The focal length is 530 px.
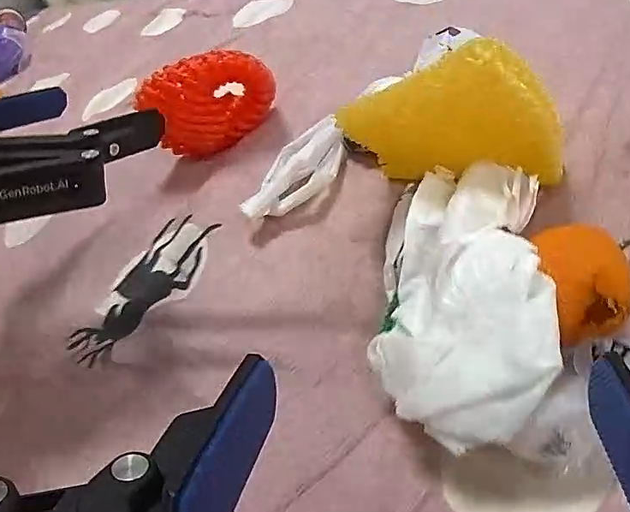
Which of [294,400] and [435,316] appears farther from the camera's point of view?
[294,400]

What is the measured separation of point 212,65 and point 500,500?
25.2 centimetres

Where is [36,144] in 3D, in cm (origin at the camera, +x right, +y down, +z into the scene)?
(-11.0, -4.0, 18.1)

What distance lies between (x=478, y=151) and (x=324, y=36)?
24.2 cm

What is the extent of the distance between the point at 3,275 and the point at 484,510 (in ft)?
1.146

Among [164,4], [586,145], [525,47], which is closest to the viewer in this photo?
[586,145]

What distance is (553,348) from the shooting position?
0.142 meters

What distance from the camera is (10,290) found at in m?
0.323

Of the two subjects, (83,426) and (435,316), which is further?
(83,426)

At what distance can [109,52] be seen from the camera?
2.042ft

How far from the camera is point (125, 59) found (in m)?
0.579

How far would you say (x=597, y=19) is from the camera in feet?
0.918

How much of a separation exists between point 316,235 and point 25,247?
0.245 m

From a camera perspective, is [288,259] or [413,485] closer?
[413,485]

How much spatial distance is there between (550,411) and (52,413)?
0.214 m

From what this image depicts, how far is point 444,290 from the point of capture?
0.161 meters

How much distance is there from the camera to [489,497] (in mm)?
164

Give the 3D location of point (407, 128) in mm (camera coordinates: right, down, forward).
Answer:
(36, -50, 201)

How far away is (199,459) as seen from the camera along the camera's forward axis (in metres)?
0.083

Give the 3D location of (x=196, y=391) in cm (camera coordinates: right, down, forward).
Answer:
(-4.9, 5.4, 20.6)

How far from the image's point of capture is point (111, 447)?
198 mm

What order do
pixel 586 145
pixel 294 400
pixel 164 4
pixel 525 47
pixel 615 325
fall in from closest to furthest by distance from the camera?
pixel 615 325, pixel 294 400, pixel 586 145, pixel 525 47, pixel 164 4

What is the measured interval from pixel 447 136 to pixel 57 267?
0.849ft
